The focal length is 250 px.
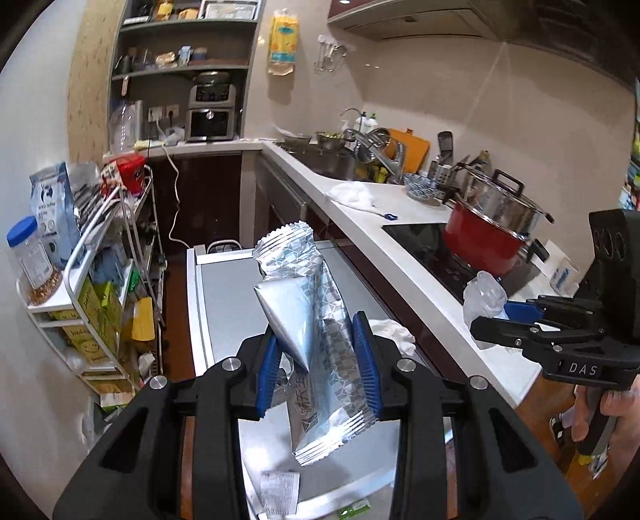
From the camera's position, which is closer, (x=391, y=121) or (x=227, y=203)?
(x=391, y=121)

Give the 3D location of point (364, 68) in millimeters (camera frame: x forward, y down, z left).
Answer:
(1165, -1204, -291)

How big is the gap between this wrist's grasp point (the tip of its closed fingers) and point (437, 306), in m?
0.292

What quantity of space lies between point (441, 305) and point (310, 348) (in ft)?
1.085

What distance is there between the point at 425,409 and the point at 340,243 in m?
0.580

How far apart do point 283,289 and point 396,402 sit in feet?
0.200

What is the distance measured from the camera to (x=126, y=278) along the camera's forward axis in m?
0.696

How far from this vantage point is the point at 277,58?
891 mm

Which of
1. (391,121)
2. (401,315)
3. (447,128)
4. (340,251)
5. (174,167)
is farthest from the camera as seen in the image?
(391,121)

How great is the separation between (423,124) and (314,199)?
0.761 m

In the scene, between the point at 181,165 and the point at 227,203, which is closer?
the point at 181,165

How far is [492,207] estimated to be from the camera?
0.379 meters

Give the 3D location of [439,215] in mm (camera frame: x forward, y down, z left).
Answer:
(701, -144, -384)

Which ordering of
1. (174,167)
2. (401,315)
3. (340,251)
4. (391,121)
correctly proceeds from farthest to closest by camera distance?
1. (391,121)
2. (174,167)
3. (340,251)
4. (401,315)

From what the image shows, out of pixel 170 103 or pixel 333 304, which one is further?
pixel 170 103

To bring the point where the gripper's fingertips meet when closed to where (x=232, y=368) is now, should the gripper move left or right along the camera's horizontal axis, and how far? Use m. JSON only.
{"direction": "left", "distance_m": 0.028}

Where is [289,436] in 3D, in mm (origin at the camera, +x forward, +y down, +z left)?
(270, 237, 38)

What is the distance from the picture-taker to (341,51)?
3.433 ft

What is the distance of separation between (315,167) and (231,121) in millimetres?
527

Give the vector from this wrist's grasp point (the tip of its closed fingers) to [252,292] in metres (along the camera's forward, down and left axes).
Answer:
(0.352, 0.028, 0.132)

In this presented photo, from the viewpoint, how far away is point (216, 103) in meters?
0.973

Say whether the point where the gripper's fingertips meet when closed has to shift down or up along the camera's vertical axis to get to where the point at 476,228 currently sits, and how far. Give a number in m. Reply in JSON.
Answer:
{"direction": "up", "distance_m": 0.100}

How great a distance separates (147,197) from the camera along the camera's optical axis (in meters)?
1.040

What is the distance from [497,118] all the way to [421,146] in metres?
0.418

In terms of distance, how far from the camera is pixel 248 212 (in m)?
1.495

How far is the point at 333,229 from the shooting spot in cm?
64.2

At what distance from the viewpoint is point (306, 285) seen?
104 millimetres
